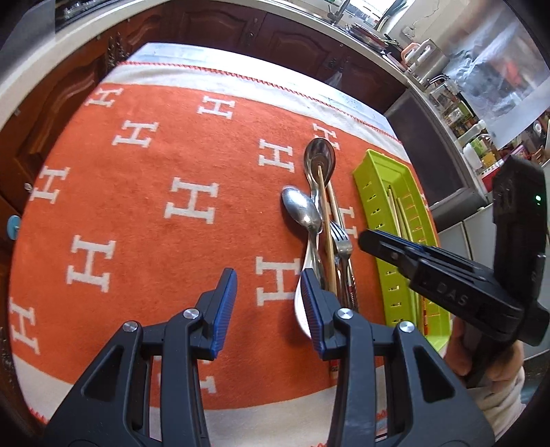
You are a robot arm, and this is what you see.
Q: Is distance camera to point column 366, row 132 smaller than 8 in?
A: no
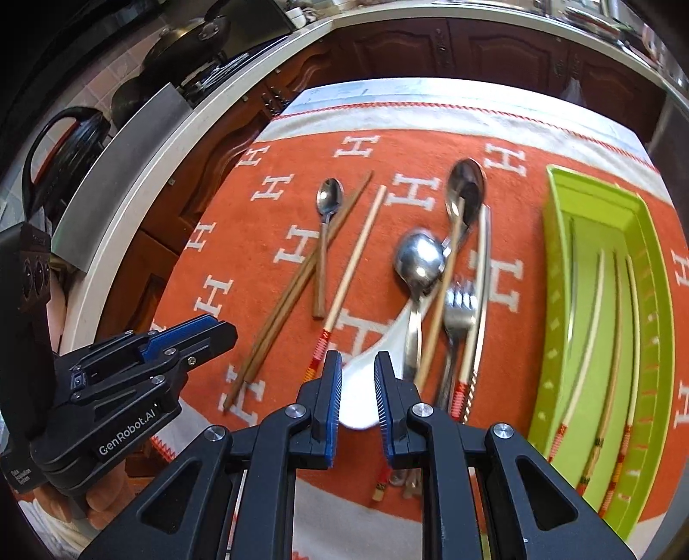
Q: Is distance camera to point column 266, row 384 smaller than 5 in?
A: no
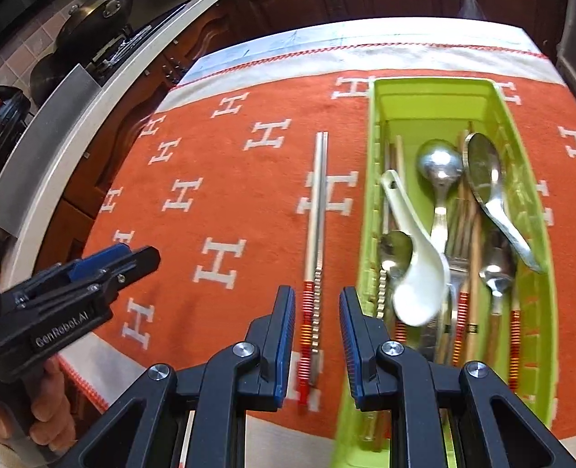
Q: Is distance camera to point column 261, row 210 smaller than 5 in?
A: no
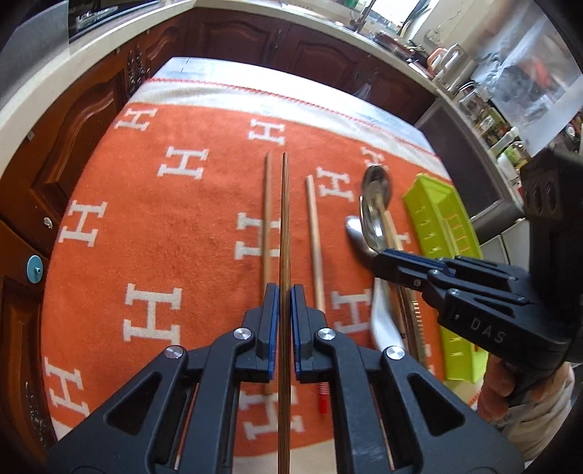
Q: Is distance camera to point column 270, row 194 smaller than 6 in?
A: no
